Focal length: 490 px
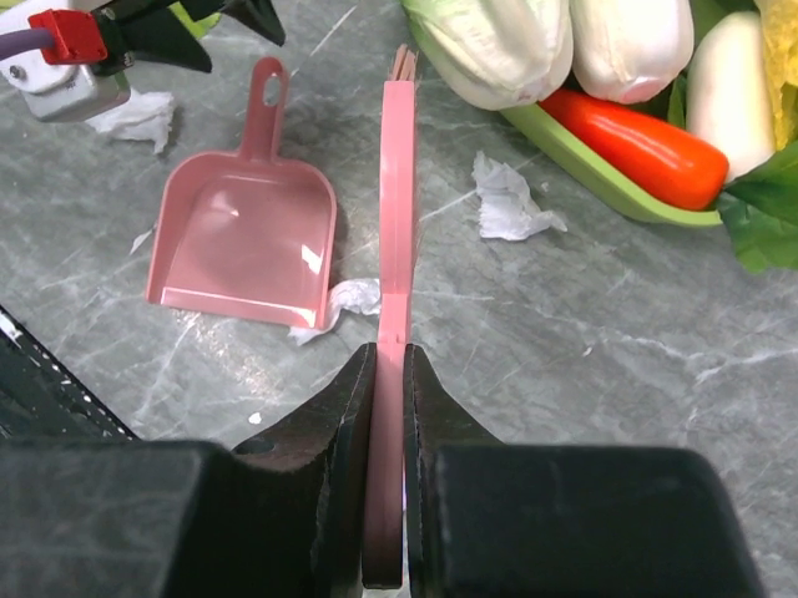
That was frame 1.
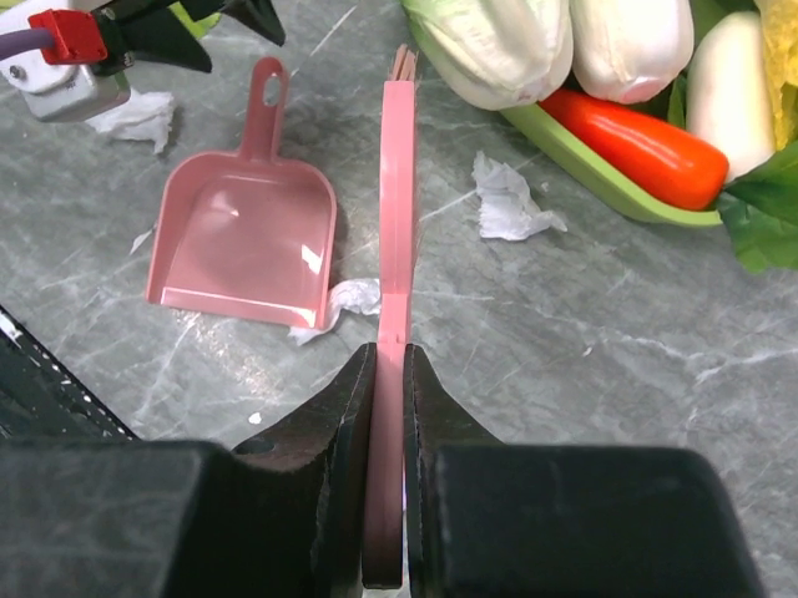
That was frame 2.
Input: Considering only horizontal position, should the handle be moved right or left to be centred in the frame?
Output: Right.
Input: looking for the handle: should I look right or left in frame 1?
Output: Left.
